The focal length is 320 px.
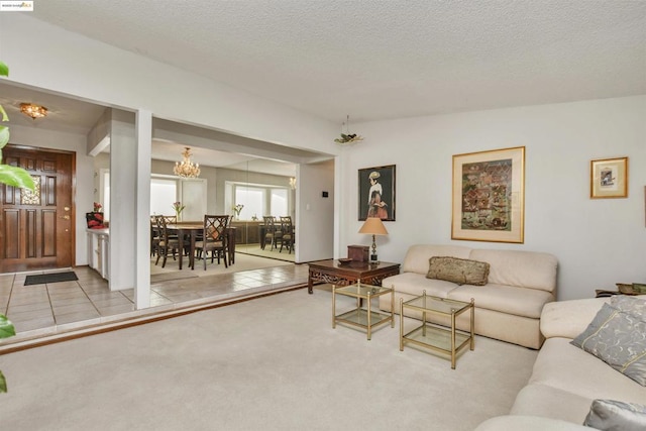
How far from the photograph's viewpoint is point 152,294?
154 inches

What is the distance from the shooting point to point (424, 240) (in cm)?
454

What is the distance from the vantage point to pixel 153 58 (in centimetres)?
323

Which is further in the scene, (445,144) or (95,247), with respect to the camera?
(95,247)

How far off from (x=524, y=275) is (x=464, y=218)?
1.09m

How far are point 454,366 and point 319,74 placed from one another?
9.87ft

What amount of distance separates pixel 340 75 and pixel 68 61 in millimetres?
2515

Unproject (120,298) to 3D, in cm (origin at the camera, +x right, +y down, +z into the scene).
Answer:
(-239, 98, 373)

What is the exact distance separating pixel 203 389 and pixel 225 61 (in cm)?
293

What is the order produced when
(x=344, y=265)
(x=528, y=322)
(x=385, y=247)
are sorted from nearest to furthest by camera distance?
(x=528, y=322)
(x=344, y=265)
(x=385, y=247)

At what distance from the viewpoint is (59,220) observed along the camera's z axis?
5.59m

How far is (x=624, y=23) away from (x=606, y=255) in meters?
2.24

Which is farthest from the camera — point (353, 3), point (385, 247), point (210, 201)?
point (210, 201)

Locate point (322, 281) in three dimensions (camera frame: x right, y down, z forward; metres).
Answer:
(-0.01, 0.87, 4.18)

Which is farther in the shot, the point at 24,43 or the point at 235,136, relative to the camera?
the point at 235,136

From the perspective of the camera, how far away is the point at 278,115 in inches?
177

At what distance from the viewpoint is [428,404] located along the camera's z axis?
6.22 feet

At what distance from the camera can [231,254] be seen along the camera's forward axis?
629 centimetres

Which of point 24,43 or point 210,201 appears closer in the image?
point 24,43

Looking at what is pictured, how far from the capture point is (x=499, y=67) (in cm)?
294

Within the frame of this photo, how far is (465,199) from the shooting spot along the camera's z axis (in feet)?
13.6

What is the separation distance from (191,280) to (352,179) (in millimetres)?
3053

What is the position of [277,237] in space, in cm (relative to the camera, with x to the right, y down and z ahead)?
(-113, 55, 777)
